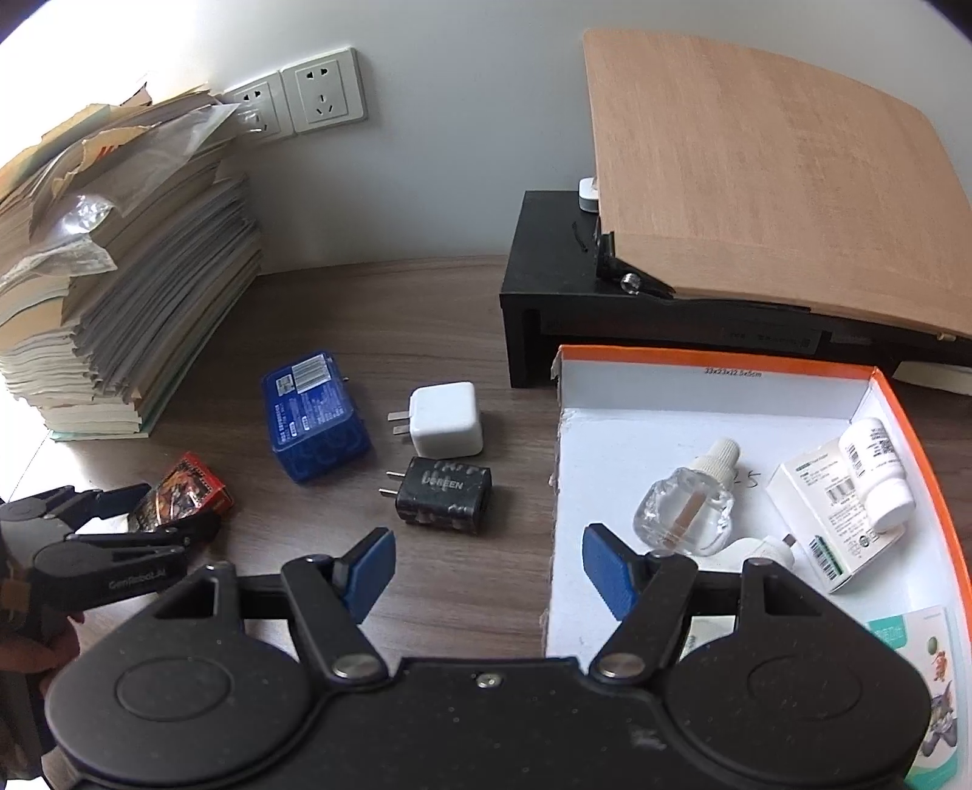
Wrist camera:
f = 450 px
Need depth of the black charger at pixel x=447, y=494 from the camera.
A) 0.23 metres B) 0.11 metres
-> A
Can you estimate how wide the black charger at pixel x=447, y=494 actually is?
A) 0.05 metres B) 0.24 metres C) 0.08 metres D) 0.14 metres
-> A
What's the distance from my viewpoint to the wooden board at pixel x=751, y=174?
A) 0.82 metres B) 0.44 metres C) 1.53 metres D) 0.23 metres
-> D
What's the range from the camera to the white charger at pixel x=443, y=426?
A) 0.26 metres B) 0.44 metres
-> A
